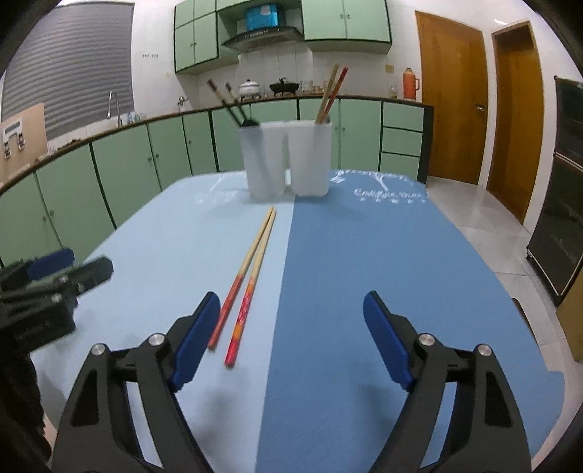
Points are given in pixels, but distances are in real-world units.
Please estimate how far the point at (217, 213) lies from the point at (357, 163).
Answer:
181.6 centimeters
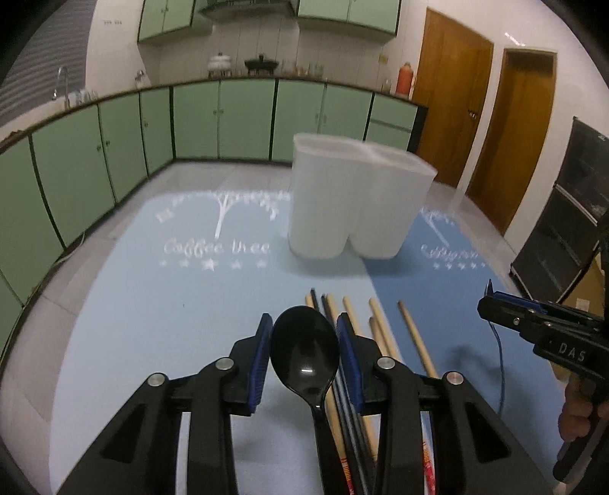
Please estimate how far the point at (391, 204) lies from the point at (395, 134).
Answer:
177.5 centimeters
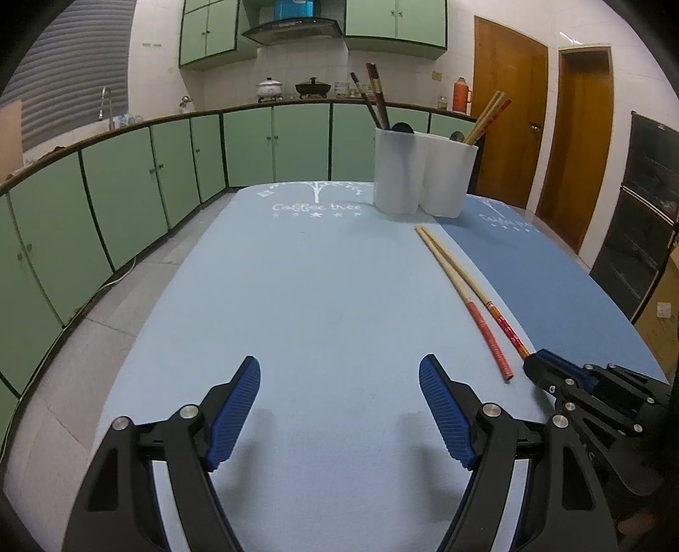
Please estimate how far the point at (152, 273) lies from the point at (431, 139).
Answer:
137.2 centimeters
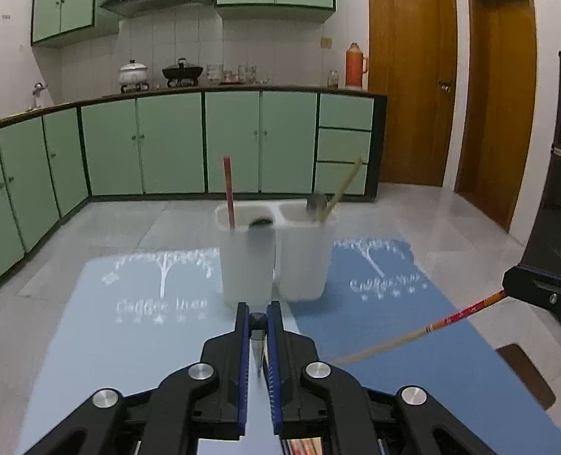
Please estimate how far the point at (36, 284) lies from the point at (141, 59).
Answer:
193.2 centimeters
